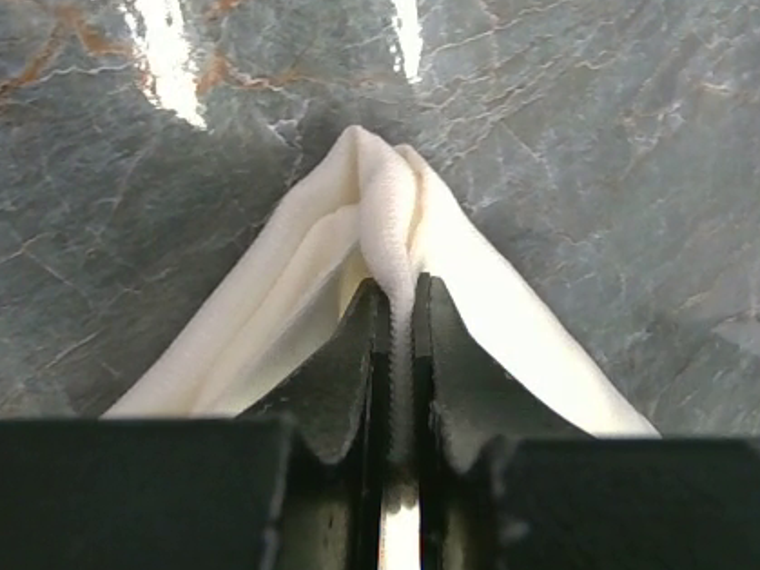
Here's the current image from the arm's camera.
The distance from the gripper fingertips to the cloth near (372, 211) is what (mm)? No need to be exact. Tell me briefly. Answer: roughly 22 mm
